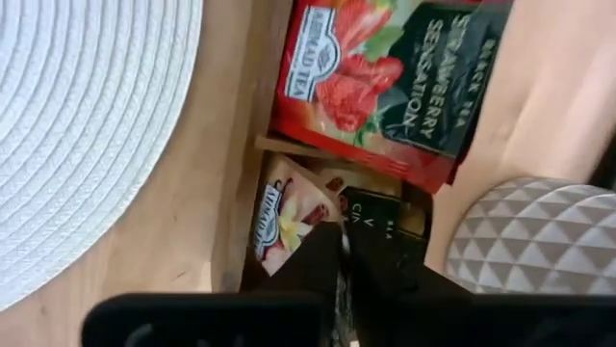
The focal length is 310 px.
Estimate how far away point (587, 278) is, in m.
0.154
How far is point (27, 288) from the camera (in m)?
0.143
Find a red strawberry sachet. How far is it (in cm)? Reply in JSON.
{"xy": [388, 62], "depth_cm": 9.7}
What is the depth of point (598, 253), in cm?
15.7
